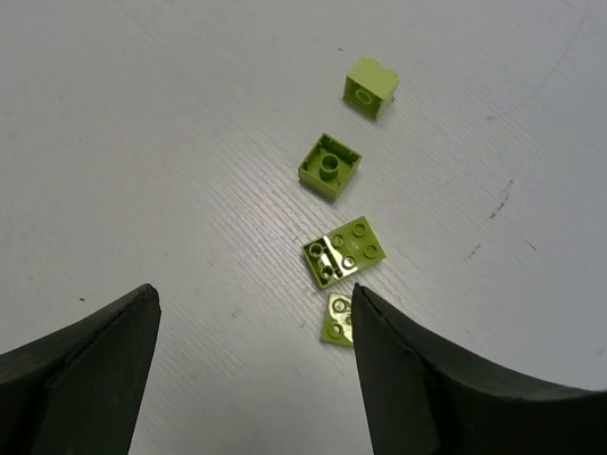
- how wide would u say the small lime brick @ 369,87 is
Use m.
- Something like 0.035 m.
- Guess how far the small lime brick @ 369,87 is from the lens. Use m.
- Looks like 0.304 m.
